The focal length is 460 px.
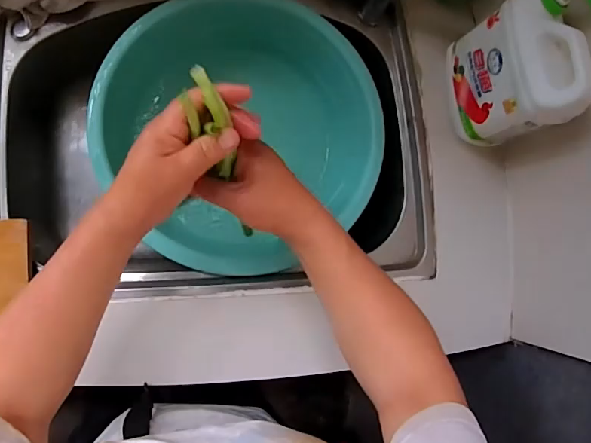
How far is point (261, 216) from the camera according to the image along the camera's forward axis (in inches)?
15.79

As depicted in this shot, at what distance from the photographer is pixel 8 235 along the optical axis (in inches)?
18.53

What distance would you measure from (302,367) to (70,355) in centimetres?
31.1

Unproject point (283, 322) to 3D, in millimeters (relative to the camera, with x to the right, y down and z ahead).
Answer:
(-12, 120, 549)

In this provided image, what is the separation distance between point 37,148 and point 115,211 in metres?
0.451

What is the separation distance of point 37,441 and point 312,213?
0.990 feet

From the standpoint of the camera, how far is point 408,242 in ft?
2.025

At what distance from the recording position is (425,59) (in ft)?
2.048

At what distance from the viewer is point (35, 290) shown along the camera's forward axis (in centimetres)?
30.3

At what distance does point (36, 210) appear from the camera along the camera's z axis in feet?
2.206

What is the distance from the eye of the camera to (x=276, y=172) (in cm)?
39.8

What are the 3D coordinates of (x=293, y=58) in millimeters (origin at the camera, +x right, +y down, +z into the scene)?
(4, -223, 614)

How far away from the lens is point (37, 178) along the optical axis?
0.663m

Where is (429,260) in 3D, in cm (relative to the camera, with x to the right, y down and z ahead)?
(18.4, 5.1, 60.8)

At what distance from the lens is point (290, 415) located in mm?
1352
